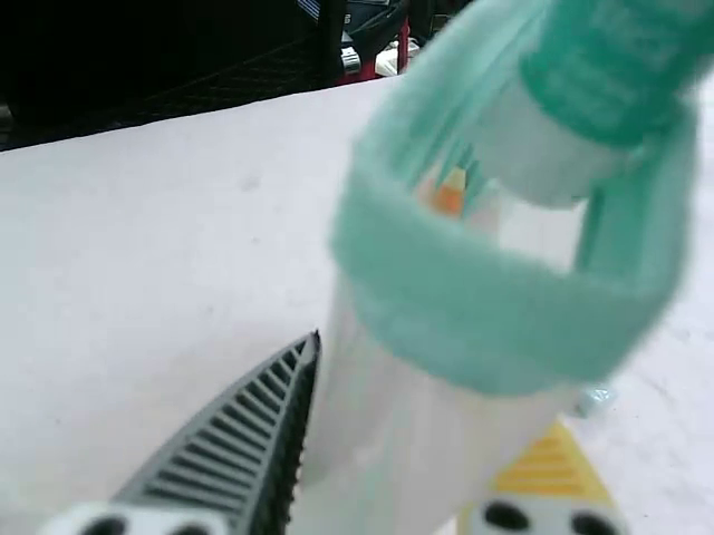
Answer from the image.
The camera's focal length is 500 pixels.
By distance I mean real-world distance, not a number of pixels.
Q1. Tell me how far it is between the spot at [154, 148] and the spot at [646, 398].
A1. 369 mm

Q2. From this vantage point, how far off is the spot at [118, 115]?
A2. 587 mm

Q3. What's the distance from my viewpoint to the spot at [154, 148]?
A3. 393 mm

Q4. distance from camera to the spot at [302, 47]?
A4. 648 mm

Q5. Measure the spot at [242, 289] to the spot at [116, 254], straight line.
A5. 88 mm

